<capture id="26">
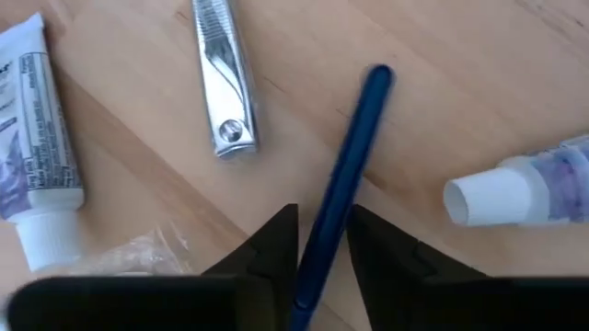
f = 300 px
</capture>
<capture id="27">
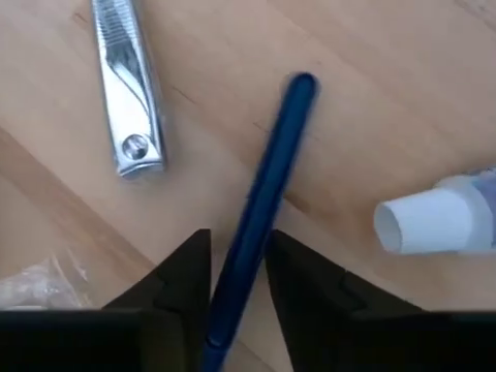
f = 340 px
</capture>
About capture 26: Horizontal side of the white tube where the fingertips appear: left
